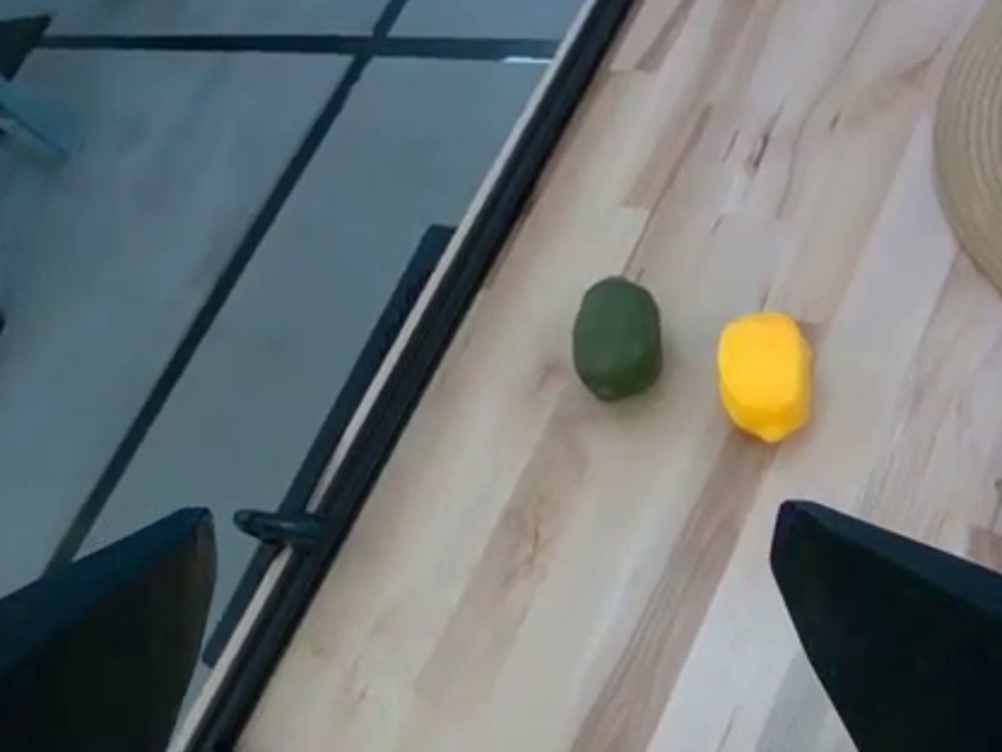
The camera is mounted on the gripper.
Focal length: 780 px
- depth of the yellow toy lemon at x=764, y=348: 0.399m
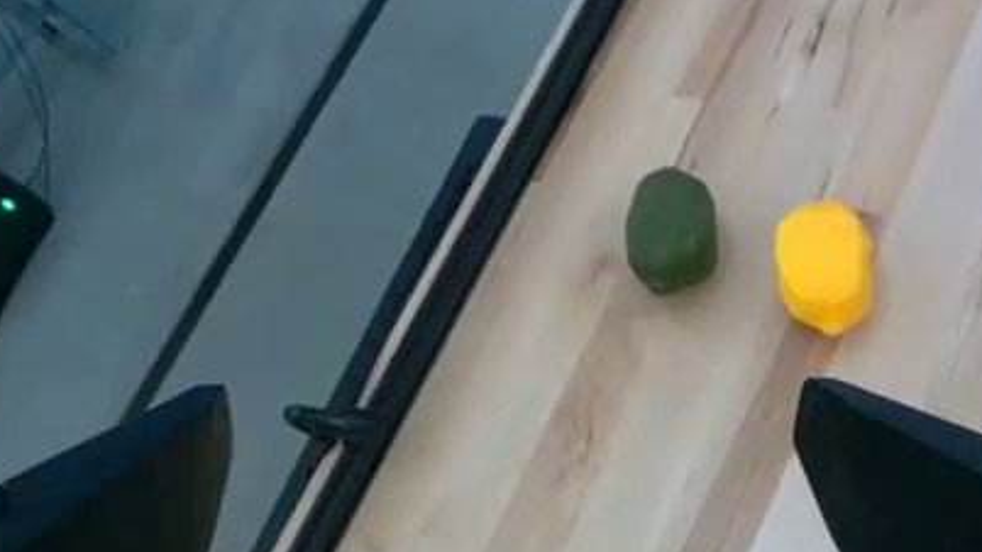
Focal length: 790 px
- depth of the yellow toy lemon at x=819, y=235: 0.397m
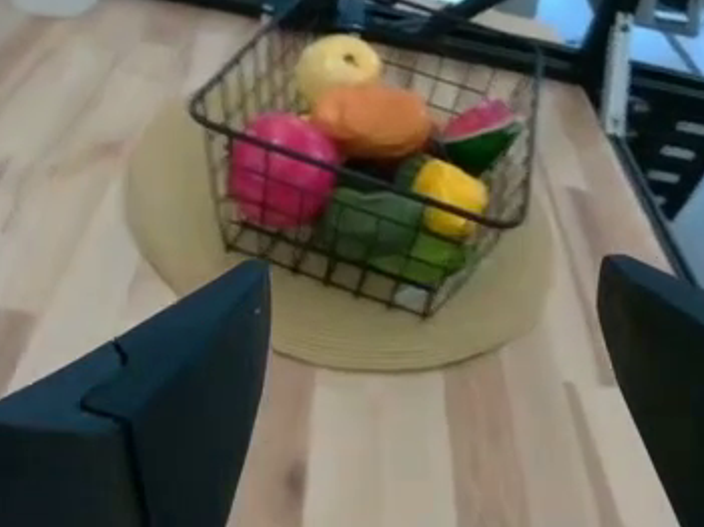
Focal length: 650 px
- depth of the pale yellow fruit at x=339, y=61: 0.550m
